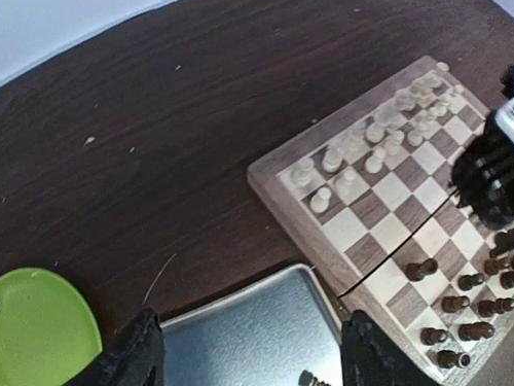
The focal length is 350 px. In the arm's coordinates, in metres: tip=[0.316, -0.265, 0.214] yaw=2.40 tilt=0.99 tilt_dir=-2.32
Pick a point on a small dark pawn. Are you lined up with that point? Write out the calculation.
Small dark pawn: pixel (468, 282)
Where the gripper would land if lowered straight down: (249, 338)
Gap right in the image ≈ 0.190 m
Gap up in the image ≈ 0.029 m
Image right, in the arm's axes = (cos(yaw), sin(yaw)) = (cos(2.40), sin(2.40)) = (-0.737, 0.675)
Image up, in the arm's axes = (-sin(yaw), cos(yaw)) = (-0.675, -0.737)
Move = gap right × image right + gap up × image up = 0.190 × (-0.737, 0.675) + 0.029 × (-0.675, -0.737) = (-0.160, 0.107) m
Goal = tip + move = (0.316, -0.265) + (-0.160, 0.107) = (0.156, -0.158) m
Distance to move = √((-0.160)² + 0.107²) = 0.192 m
Lined up (within 0.02 m)? 0.192 ≥ 0.02, so no
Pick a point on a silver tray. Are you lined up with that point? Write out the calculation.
Silver tray: pixel (271, 331)
Where the gripper would land if lowered straight down: (249, 338)
Gap right in the image ≈ 0.018 m
Gap up in the image ≈ 0.006 m
Image right, in the arm's axes = (cos(yaw), sin(yaw)) = (cos(2.40), sin(2.40)) = (-0.737, 0.675)
Image up, in the arm's axes = (-sin(yaw), cos(yaw)) = (-0.675, -0.737)
Move = gap right × image right + gap up × image up = 0.018 × (-0.737, 0.675) + 0.006 × (-0.675, -0.737) = (-0.017, 0.008) m
Goal = tip + move = (0.316, -0.265) + (-0.017, 0.008) = (0.299, -0.257) m
Distance to move = √((-0.017)² + 0.008²) = 0.019 m
Lined up (within 0.02 m)? 0.019 < 0.02, so yes
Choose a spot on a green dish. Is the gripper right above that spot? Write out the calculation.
Green dish: pixel (36, 337)
Where the gripper would land if lowered straight down: (249, 338)
Gap right in the image ≈ -0.201 m
Gap up in the image ≈ -0.022 m
Image right, in the arm's axes = (cos(yaw), sin(yaw)) = (cos(2.40), sin(2.40)) = (-0.737, 0.675)
Image up, in the arm's axes = (-sin(yaw), cos(yaw)) = (-0.675, -0.737)
Move = gap right × image right + gap up × image up = -0.201 × (-0.737, 0.675) + (-0.022) × (-0.675, -0.737) = (0.163, -0.119) m
Goal = tip + move = (0.316, -0.265) + (0.163, -0.119) = (0.479, -0.384) m
Distance to move = √(0.163² + (-0.119)²) = 0.202 m
Lined up (within 0.02 m)? 0.202 ≥ 0.02, so no
